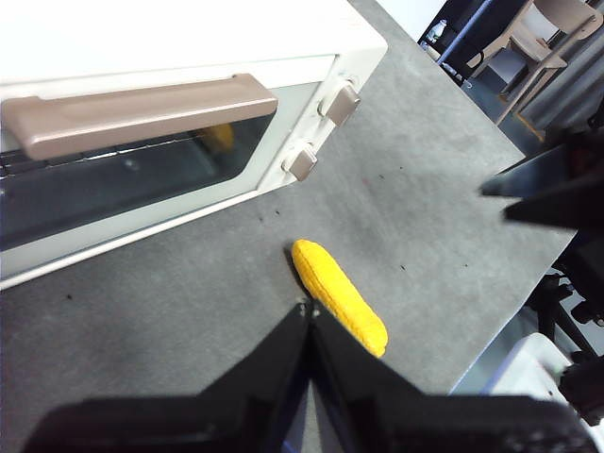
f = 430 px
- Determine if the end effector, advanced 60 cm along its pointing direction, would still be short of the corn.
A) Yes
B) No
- B)
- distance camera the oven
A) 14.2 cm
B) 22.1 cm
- B)
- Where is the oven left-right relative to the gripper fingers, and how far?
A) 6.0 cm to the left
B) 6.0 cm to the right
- A)
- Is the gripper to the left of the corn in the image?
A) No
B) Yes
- B)
